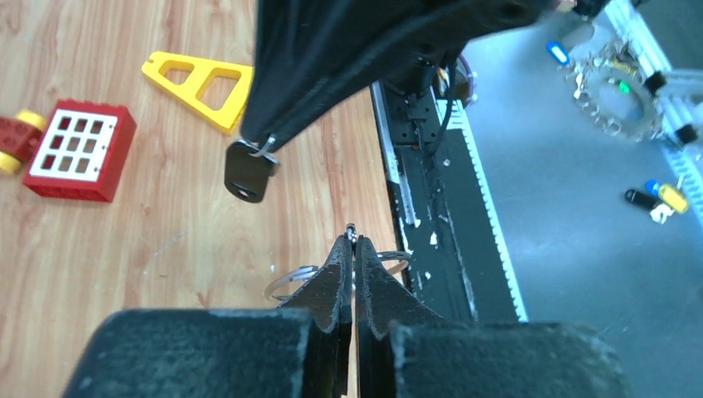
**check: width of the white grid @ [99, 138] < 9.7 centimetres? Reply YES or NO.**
YES.

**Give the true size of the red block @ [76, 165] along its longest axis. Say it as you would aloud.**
Ten centimetres.

